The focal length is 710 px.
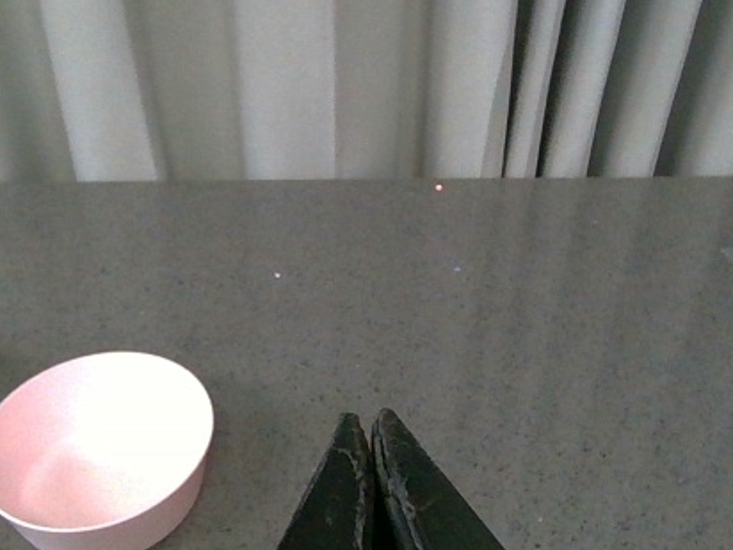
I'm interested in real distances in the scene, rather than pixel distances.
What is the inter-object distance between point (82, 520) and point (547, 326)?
1.096ft

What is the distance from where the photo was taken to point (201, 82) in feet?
2.200

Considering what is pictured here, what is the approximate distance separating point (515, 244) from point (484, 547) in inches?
22.02

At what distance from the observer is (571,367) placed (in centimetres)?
48.4

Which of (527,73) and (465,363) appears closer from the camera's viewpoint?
(465,363)

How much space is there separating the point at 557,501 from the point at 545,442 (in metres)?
0.043

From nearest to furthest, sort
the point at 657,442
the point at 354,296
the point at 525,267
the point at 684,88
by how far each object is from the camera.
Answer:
the point at 657,442
the point at 354,296
the point at 525,267
the point at 684,88

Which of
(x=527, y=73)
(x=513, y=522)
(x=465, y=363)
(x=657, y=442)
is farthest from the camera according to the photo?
(x=527, y=73)

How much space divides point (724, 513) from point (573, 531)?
85 mm

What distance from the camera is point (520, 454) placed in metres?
0.416

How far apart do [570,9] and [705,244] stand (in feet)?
0.768

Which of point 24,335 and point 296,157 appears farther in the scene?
point 296,157

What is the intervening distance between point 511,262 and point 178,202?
12.30 inches

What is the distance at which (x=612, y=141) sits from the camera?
28.00 inches

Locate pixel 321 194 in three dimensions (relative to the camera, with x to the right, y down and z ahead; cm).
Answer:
(-4.5, -7.8, 68.8)

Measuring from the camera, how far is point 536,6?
0.612 meters

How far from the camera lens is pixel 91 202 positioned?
660 millimetres

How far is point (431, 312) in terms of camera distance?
0.530 metres

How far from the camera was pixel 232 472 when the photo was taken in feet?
1.293

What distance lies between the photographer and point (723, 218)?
671mm

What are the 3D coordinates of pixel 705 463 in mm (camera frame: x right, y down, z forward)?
(192, 107, 417)

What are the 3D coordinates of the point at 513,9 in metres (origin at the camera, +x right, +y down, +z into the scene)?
(0.123, -0.224, 0.606)

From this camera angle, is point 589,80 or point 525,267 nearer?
point 525,267
